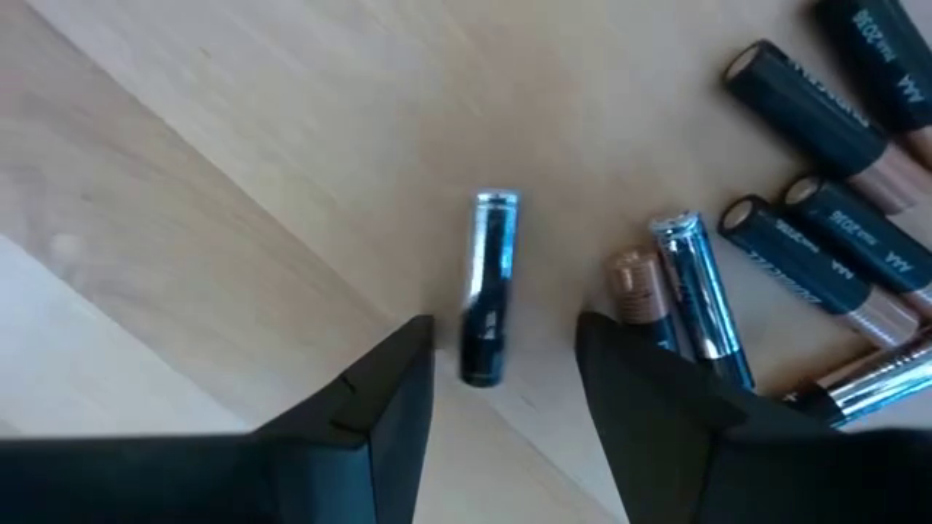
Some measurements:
(1) Tell me the gap between the fingertips and the dark battery @ (894, 259). In millimeters, please.
Solution: Roughly 79 mm
